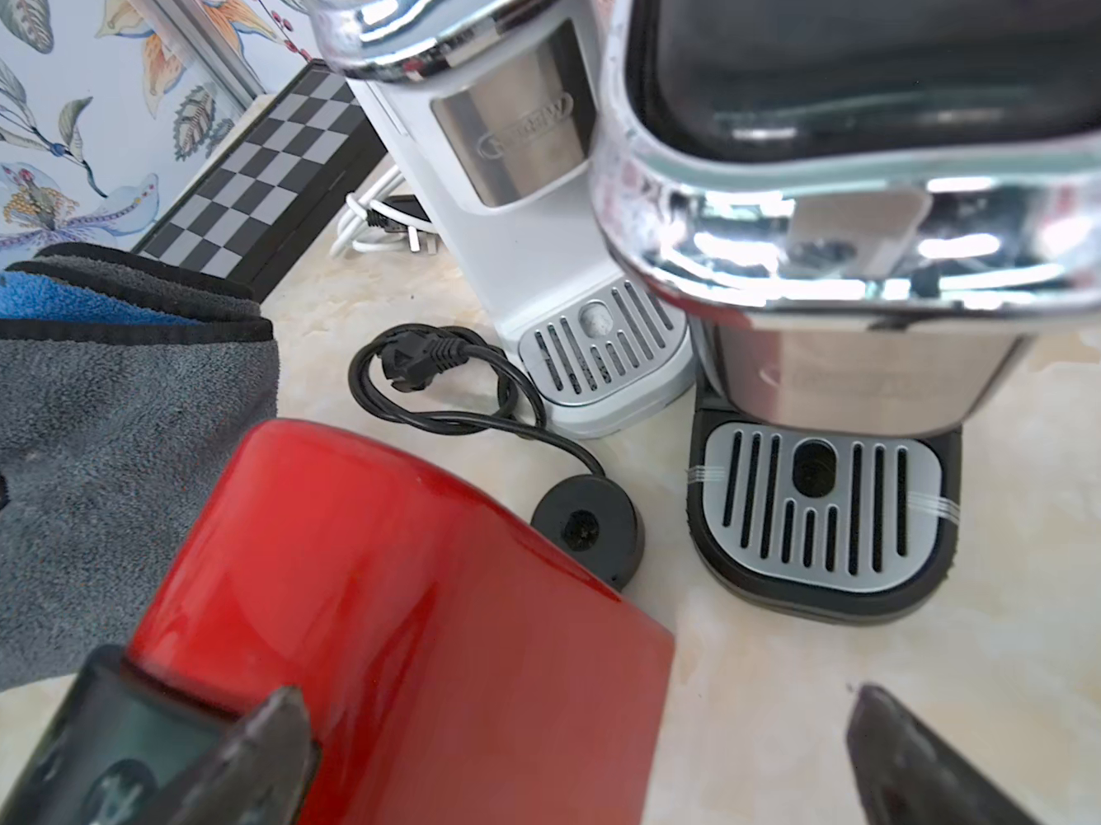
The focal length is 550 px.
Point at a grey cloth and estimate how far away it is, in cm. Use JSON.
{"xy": [108, 416], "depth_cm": 21.7}
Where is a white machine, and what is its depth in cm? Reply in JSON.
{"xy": [459, 31], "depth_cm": 14.6}
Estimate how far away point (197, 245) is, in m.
0.507
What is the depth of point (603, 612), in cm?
19.5
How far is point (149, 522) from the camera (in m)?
0.228
